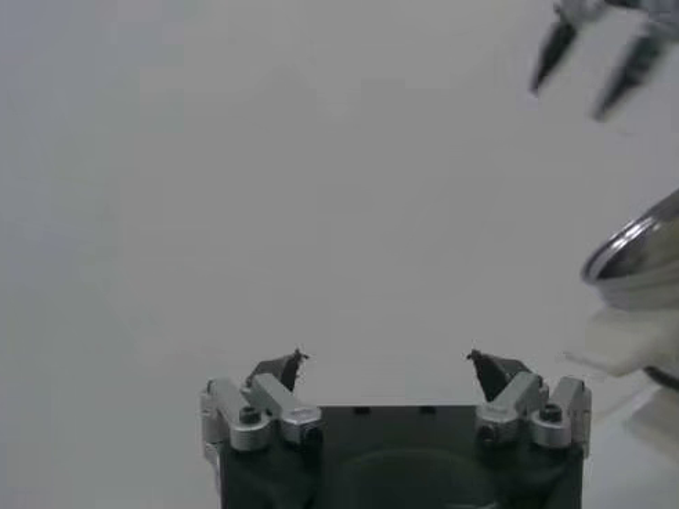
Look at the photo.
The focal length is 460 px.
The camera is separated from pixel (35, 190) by 67.7 centimetres.
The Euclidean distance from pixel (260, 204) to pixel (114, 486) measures 44.9 centimetres.
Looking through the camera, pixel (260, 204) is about 63.8 centimetres away.
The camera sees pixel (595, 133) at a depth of 58.2 centimetres.
